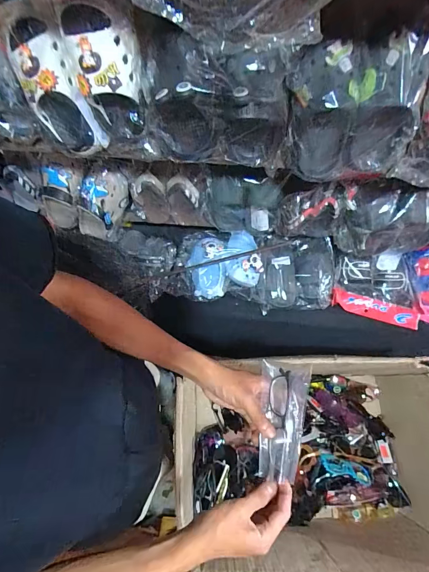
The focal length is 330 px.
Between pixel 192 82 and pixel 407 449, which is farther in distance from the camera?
pixel 407 449

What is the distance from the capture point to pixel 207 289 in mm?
757

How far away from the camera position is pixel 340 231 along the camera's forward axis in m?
0.739

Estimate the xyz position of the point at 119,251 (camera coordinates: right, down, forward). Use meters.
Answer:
(-0.209, -0.077, 0.728)

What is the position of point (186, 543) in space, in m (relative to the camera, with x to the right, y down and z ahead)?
(-0.032, 0.294, 0.369)

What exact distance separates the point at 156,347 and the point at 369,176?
49.9 centimetres

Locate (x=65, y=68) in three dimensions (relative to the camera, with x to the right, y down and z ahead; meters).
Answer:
(-0.202, -0.295, 0.452)

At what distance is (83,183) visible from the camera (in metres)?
0.692

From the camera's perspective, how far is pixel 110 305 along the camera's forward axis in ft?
1.457

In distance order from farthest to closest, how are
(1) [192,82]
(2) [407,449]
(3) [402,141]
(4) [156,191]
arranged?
(2) [407,449] > (4) [156,191] > (3) [402,141] > (1) [192,82]

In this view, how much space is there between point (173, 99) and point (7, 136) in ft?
0.994

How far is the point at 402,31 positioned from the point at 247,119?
7.70 inches

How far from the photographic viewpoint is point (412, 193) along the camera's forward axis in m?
0.621

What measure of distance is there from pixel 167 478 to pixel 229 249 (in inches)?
40.28

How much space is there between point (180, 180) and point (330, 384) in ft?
2.038

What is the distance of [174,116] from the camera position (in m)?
0.440

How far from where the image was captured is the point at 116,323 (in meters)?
0.441

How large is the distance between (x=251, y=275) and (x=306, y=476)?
489 mm

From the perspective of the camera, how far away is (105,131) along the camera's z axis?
1.630 feet

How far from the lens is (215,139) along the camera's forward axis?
0.471 metres

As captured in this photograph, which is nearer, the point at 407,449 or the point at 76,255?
the point at 76,255

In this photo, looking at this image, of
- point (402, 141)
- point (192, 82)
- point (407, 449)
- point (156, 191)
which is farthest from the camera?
point (407, 449)

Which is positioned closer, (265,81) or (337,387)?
(265,81)
